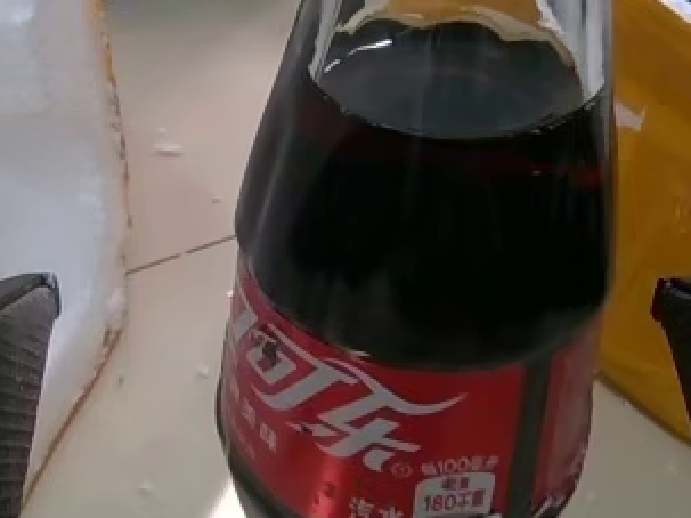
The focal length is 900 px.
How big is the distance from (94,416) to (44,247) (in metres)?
0.047

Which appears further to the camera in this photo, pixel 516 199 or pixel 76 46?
pixel 76 46

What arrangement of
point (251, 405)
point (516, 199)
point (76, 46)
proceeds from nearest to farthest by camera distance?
point (516, 199) < point (251, 405) < point (76, 46)

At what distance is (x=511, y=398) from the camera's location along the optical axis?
11.4cm

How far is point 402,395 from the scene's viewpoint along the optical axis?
11.2 centimetres

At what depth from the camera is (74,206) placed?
0.713 ft

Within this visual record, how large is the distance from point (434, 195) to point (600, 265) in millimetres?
27

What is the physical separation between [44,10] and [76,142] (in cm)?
3.6

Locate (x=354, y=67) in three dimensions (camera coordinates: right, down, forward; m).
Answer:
(0.001, -0.022, 0.101)

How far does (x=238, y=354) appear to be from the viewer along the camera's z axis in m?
0.128

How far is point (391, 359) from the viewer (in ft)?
0.359

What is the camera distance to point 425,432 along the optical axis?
4.53 inches

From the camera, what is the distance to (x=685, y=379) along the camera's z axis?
0.102 meters

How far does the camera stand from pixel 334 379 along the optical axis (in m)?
0.114

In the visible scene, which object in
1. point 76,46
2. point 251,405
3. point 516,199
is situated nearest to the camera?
point 516,199

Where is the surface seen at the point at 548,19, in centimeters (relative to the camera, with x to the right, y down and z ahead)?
(2.2, -2.6, 9.9)

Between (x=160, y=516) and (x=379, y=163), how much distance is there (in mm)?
138

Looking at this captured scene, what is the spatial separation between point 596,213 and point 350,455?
1.73 inches

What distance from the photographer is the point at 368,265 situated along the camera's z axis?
0.346 feet

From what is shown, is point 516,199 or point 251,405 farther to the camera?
point 251,405

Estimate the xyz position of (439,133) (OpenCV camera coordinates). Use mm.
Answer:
(10, -14, 99)
